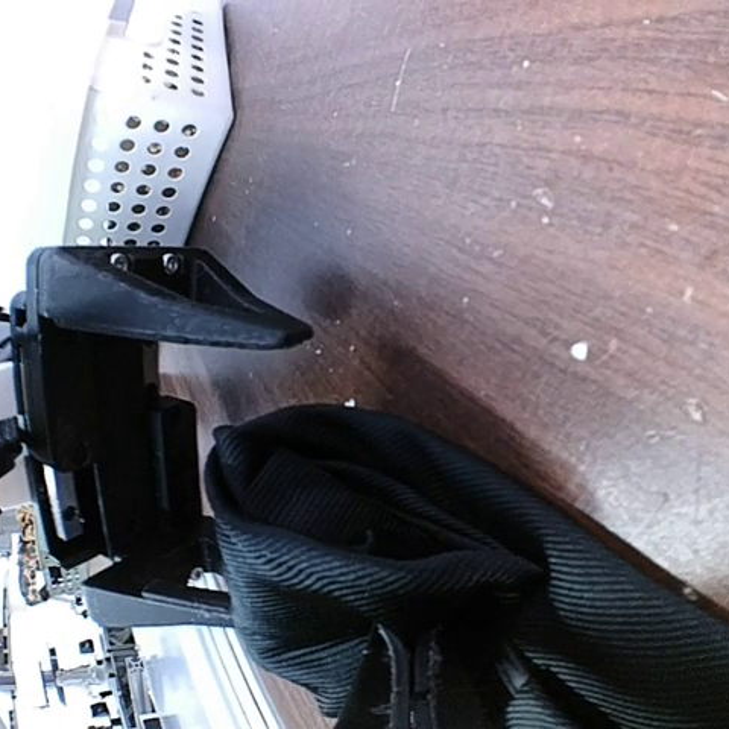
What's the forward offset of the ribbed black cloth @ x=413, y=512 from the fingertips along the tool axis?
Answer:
11 mm
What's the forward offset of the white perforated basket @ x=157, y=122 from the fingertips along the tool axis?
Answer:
194 mm
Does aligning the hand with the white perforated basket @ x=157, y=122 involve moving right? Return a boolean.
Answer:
false
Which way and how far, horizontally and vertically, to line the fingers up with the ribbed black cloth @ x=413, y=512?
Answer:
left: 0 mm, up: 25 mm
